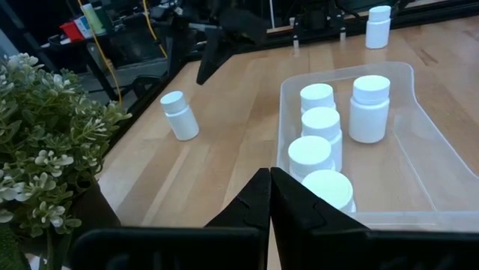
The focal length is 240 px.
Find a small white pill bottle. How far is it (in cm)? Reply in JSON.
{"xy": [310, 154], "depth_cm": 20.2}
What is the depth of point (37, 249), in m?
0.17
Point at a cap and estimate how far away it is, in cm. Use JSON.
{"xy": [371, 85], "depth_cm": 26.1}
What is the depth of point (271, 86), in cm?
46.8
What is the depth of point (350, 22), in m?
0.57
